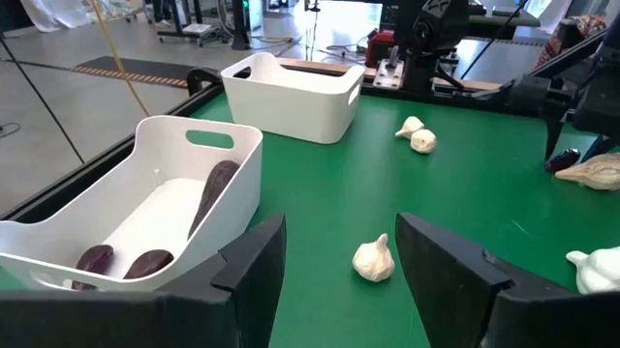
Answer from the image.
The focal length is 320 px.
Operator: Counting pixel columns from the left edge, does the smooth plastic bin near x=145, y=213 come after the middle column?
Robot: No
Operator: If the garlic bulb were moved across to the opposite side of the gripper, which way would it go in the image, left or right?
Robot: Left
